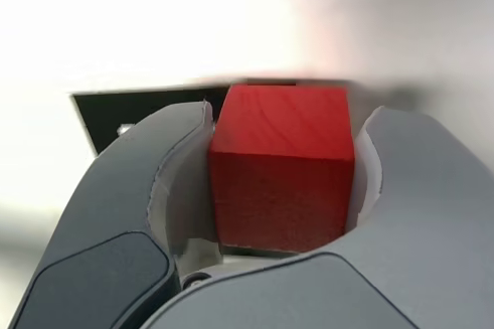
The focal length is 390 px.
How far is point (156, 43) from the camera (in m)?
0.149
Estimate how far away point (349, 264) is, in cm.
6.1
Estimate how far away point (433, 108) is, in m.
0.142
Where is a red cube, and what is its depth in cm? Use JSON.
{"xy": [281, 166], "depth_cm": 10.5}
